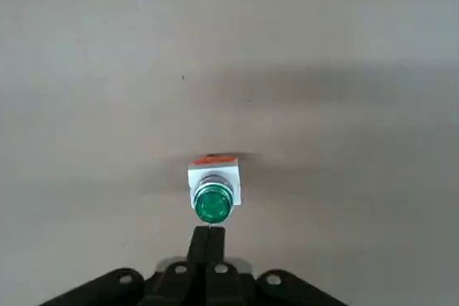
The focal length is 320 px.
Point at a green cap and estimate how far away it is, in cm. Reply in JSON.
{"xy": [214, 198], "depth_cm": 20.4}
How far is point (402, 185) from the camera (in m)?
0.282
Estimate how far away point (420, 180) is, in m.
0.281
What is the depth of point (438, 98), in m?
0.266
